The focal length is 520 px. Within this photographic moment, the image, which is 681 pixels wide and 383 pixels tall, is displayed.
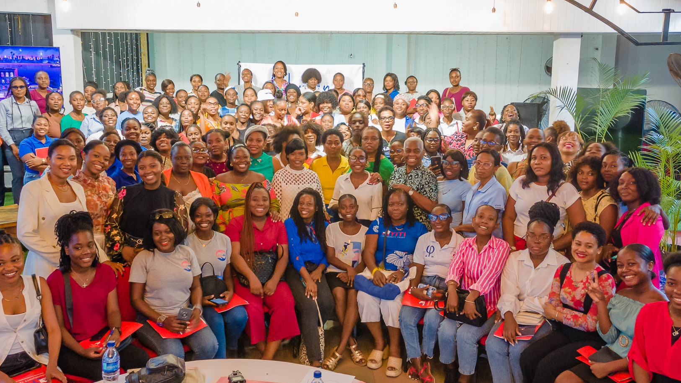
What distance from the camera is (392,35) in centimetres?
1167

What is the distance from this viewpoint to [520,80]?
12017 mm

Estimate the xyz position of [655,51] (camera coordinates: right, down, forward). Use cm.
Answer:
(692, -308, 1140)

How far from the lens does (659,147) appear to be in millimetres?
5018

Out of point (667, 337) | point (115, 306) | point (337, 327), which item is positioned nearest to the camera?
point (667, 337)

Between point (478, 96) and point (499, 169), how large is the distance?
8.13 m

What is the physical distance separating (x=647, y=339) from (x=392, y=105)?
4880mm

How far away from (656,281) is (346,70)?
742 cm

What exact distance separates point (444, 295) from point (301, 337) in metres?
1.13

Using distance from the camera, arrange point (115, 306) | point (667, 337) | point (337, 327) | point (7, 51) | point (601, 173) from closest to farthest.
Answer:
point (667, 337) → point (115, 306) → point (601, 173) → point (337, 327) → point (7, 51)

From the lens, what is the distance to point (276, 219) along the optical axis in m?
3.97

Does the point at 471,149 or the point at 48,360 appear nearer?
the point at 48,360

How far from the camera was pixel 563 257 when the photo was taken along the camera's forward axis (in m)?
3.36

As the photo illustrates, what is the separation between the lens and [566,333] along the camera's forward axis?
3.12 metres

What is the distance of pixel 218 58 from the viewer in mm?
11580

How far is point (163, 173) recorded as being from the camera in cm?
401

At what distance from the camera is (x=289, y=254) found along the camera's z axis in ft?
13.3

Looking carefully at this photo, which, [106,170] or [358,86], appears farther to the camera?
[358,86]

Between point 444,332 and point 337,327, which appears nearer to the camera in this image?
point 444,332

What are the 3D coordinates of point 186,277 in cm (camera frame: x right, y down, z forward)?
(-100, 56, 342)

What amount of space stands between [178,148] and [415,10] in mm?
6272

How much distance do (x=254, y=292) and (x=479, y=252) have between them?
1608 millimetres

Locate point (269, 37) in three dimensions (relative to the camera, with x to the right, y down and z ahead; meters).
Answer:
(-1.58, -3.43, 11.58)
